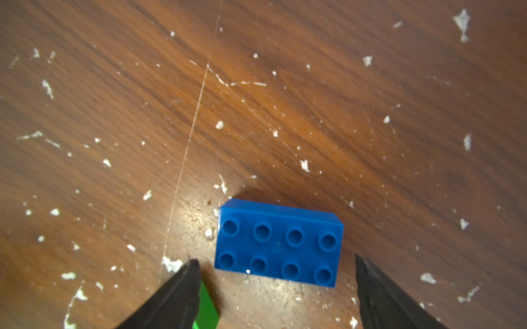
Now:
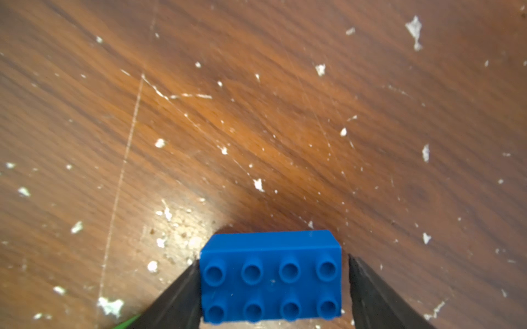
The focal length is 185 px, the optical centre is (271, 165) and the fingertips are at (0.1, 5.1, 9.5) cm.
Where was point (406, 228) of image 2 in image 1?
[443, 213]
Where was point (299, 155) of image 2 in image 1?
[343, 140]
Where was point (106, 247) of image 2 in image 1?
[171, 213]
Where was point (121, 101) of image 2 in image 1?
[188, 87]
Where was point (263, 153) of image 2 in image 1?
[310, 137]
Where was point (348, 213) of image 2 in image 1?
[387, 196]
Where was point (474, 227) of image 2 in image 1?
[514, 216]
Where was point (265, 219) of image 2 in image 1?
[309, 197]
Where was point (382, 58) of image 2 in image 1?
[428, 50]
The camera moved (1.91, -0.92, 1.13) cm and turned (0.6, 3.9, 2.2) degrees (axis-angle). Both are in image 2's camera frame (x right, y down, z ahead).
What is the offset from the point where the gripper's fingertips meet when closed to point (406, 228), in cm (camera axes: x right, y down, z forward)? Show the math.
Match in image 1: (443, 213)
Lens distortion: small
With the camera's turn undone = (443, 213) rotated by (-0.6, -3.9, -2.2) degrees = (423, 206)
Disparity in y = 206 - 228 = -22 px
Pixels from centre = 206 - 165 = 41 px
Depth = (focal length × move down - pixels from centre × move ahead) / disparity = (185 × (-0.92) - 41 × 1.13) / (-22) = (-170.2 - 46.33) / (-22) = -216.53 / (-22) = 9.8 cm
Right of the camera ≈ 7.1 cm
Down from the camera ≈ 3.1 cm
From the fingertips = (right, down, depth) - fingertips = (7.1, 3.1, 9.8) - (0.1, 5.1, 9.5) = (7.0, -2.0, 0.3) cm
Between the fingers? no
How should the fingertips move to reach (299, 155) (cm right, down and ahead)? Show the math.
Match in image 1: (343, 140)
Lens distortion: small
With the camera's turn undone = (343, 140) rotated by (-0.6, -3.9, -2.2) degrees = (328, 140)
Disparity in x = 328 - 299 = 29 px
Pixels from centre = 328 - 271 = 57 px
Depth = (focal length × move right - pixels from centre × move ahead) / disparity = (185 × 1.91 - 57 × 1.13) / 29 = (353.35 - 64.41) / 29 = 288.94 / 29 = 10.0 cm
Right of the camera = (x - centre x) × depth / focal length = (299 - 271) × 10.0 / 185 = 1.5 cm
Down from the camera = (y - centre y) × depth / focal length = (155 - 165) × 10.0 / 185 = -0.5 cm
From the fingertips = (right, down, depth) - fingertips = (1.5, -0.5, 10.0) - (0.1, 5.1, 9.5) = (1.4, -5.6, 0.5) cm
Between the fingers? no
